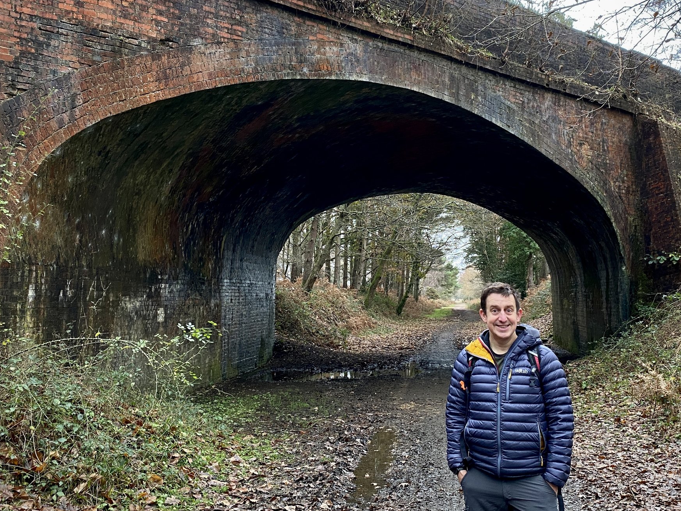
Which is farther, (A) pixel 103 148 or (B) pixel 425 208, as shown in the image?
(B) pixel 425 208

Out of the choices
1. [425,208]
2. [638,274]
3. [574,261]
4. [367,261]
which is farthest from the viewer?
[367,261]

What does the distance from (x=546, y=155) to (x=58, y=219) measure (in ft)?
27.1

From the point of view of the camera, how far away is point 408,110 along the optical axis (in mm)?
10038

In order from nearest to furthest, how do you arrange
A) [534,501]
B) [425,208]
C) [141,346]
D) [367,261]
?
[534,501] → [141,346] → [425,208] → [367,261]

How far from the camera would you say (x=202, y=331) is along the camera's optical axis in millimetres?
6280

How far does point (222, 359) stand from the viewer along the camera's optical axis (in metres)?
11.6

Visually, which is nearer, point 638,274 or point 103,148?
point 103,148

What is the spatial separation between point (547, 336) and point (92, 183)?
630 inches

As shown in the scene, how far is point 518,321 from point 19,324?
17.4ft

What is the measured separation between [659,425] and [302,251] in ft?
63.3

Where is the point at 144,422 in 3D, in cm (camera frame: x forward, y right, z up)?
(560, -180, -153)

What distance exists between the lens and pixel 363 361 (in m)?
15.4

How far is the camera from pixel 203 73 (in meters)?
7.21

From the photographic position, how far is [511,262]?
100.0 feet

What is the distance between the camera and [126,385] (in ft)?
24.0

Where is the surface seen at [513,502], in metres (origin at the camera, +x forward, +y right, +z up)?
(2.73, 0.80, -1.13)

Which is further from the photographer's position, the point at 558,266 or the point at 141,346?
the point at 558,266

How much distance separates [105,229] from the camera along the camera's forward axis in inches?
304

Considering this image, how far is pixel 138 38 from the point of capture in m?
6.85

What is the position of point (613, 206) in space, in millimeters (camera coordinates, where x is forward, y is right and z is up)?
(11530, 5544, 1007)

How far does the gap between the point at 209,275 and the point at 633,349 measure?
7.70m

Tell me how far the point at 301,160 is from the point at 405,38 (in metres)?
3.44
